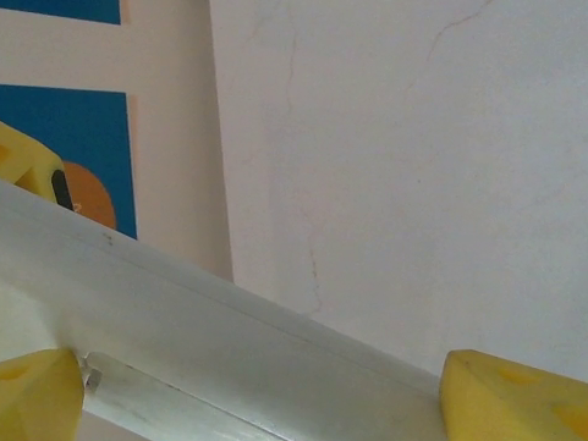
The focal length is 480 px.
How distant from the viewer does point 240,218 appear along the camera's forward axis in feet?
2.33

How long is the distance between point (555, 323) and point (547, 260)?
0.04 m

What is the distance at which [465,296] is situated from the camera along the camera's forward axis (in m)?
0.42

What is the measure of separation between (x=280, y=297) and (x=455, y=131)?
327 mm

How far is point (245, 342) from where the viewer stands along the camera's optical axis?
0.281 ft

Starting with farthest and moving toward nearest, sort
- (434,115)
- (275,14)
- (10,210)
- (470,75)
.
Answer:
(275,14) > (434,115) > (470,75) > (10,210)

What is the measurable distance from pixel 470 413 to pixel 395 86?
1.369 ft

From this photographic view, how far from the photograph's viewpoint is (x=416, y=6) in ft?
1.44

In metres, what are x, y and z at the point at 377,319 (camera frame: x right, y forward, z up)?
(0.085, 0.506, -0.101)

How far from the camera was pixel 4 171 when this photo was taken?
0.09 meters

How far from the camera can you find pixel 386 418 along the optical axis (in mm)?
88

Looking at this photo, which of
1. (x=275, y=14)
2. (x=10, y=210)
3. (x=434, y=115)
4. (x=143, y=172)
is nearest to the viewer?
(x=10, y=210)

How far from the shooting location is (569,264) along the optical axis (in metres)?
0.35

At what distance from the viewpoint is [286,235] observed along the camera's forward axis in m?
0.62

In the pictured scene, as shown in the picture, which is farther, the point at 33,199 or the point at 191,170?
the point at 191,170

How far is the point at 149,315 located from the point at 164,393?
1.6 centimetres

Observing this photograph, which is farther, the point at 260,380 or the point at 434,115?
the point at 434,115

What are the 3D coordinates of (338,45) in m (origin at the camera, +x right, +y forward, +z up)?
(0.048, 0.522, 0.191)

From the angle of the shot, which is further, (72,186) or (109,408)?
(72,186)

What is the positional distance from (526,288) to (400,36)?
250 millimetres

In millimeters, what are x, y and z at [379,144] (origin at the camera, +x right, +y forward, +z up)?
(85, 486, 76)

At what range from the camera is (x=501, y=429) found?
0.08 meters
